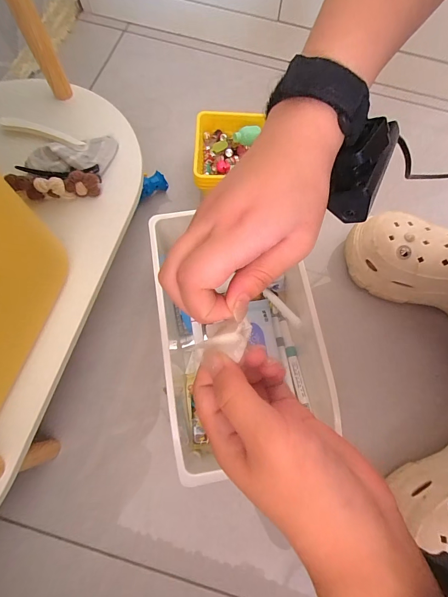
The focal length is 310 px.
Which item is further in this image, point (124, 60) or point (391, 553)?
point (124, 60)

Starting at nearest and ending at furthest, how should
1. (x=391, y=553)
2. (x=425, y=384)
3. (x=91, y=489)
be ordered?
1. (x=391, y=553)
2. (x=91, y=489)
3. (x=425, y=384)

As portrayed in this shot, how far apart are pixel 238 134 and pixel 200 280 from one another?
0.361 m

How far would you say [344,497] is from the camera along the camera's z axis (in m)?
0.136

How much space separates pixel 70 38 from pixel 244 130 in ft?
1.409

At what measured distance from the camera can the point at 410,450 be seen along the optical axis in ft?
1.295

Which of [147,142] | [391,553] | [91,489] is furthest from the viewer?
[147,142]

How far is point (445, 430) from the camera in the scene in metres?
0.399

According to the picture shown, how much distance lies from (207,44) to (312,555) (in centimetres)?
73.7

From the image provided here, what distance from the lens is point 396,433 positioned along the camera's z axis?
1.316 ft

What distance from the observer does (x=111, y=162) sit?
14.85 inches

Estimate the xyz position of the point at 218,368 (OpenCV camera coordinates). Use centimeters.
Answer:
(-0.3, 3.9, 17.6)

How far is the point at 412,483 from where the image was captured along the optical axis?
1.143ft

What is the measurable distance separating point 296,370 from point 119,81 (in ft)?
1.920

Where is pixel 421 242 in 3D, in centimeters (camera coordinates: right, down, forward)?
(25.3, -7.1, 39.4)

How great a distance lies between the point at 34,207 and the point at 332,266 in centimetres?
38.4

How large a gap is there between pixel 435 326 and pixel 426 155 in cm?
35.4

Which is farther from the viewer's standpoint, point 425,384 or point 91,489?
point 425,384

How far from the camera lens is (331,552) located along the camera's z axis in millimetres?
129

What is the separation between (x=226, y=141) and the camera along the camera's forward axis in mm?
454

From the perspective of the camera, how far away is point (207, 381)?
7.42 inches

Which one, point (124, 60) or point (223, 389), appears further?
point (124, 60)

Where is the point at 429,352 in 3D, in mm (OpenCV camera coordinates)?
(287, 76, 432)
